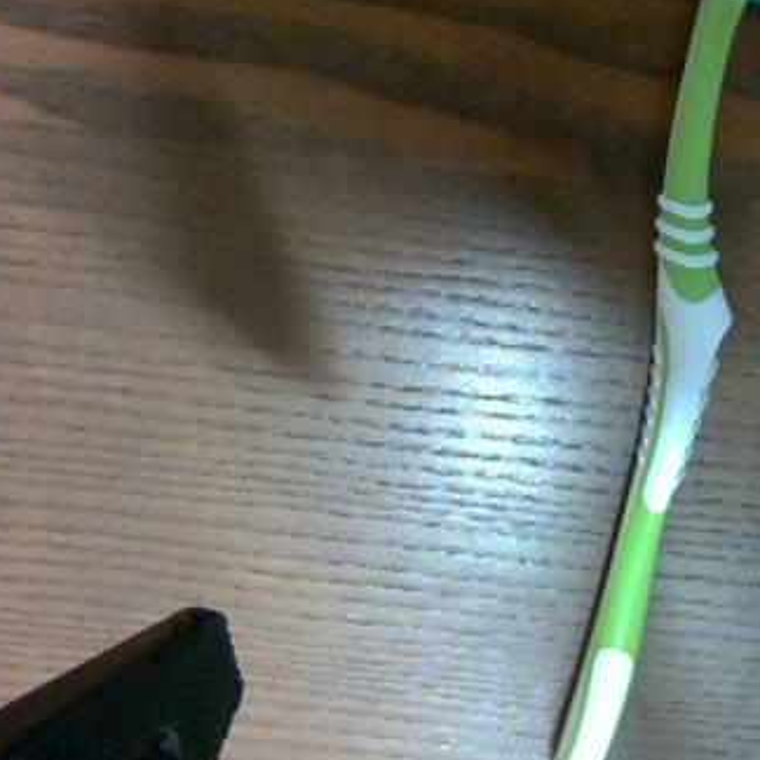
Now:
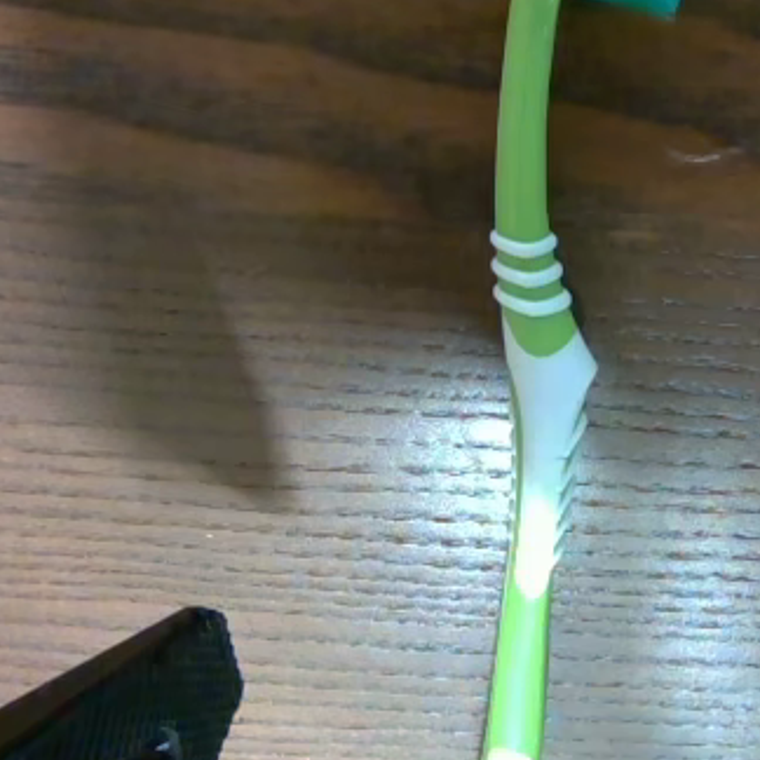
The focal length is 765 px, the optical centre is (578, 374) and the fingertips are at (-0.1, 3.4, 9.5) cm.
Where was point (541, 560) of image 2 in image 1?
[666, 481]
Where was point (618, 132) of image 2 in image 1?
out of view
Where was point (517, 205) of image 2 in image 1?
[685, 172]
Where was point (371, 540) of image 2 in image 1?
[508, 462]
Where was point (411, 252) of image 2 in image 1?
[579, 210]
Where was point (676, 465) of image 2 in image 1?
out of view
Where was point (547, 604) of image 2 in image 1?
[661, 522]
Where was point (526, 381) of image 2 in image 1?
[675, 323]
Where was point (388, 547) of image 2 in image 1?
[521, 469]
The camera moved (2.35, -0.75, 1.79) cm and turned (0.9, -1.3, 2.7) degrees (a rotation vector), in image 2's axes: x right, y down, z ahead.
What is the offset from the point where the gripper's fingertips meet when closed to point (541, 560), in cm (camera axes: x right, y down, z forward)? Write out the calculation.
In image 1: (666, 481)
Lens distortion: small
Without the rotation = (666, 481) rotated by (-0.9, 1.3, -2.7) degrees = (689, 489)
Parallax in x = 689 − 541 = 148 px
Pixels from centre = 689 − 578 = 111 px
Depth = (focal length × move right − pixels from centre × move ahead) / parallax = (765 × 2.35 − 111 × 1.79) / 148 = (1797.75 − 198.69) / 148 = 1599.06 / 148 = 10.8 cm
Right of the camera = (x − centre x) × depth / focal length = (541 − 578) × 10.8 / 765 = -0.5 cm
Down from the camera = (y − centre y) × depth / focal length = (560 − 374) × 10.8 / 765 = 2.6 cm
Offset = (right, down, depth) − fingertips = (-0.5, 2.6, 10.8) − (-0.1, 3.4, 9.5) = (-0.4, -0.8, 1.3) cm
Between the fingers? maybe
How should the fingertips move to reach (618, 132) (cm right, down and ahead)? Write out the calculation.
In image 1: out of view, so can't triangulate
Depth ≈ 9.5 cm
Right of the camera = (x − centre x) × depth / focal length = (618 − 578) × 9.5 / 765 = 0.5 cm
Down from the camera = (y − centre y) × depth / focal length = (132 − 374) × 9.5 / 765 = -3.0 cm
Offset = (right, down, depth) − fingertips = (0.5, -3.0, 9.5) − (-0.1, 3.4, 9.5) = (0.6, -6.4, 0.0) cm
Between the fingers? no
